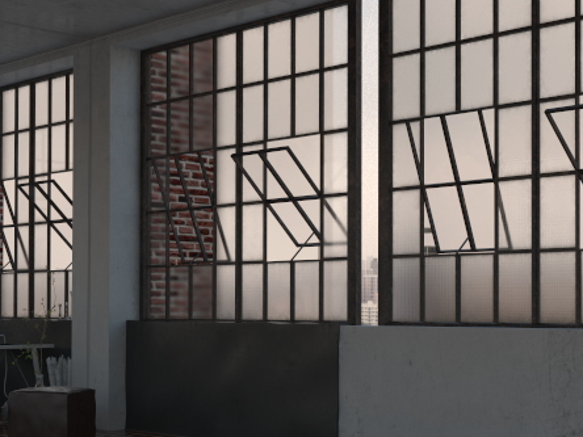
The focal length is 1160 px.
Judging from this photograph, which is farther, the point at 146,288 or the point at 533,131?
the point at 146,288

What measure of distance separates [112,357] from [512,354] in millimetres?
4023

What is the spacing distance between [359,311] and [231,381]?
1.29 metres

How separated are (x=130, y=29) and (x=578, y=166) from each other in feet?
14.3

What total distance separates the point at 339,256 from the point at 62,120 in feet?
12.8

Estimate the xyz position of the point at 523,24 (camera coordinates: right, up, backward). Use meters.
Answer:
(1.41, 1.18, -7.07)

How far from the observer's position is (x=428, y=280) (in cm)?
752

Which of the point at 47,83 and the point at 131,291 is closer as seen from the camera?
the point at 131,291

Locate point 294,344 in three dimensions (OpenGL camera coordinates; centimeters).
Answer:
(2, -89, -823)

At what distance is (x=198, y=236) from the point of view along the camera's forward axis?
9501mm

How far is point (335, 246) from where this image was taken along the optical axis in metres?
8.19

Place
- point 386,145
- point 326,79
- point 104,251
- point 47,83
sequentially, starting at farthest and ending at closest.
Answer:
point 47,83 → point 104,251 → point 326,79 → point 386,145

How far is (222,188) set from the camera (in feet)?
30.1

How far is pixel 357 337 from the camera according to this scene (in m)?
7.78

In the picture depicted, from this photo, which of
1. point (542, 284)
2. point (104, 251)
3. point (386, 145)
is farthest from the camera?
point (104, 251)

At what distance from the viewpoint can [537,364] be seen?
6.65 m

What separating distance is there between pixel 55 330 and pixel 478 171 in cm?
488

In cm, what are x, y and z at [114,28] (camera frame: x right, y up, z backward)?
(-141, 152, -968)

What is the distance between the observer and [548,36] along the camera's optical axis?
6921mm

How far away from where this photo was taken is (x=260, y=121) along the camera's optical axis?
8.88m

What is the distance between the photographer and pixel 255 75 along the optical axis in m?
8.95

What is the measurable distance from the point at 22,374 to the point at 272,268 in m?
3.46

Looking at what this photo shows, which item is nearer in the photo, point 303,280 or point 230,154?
point 303,280
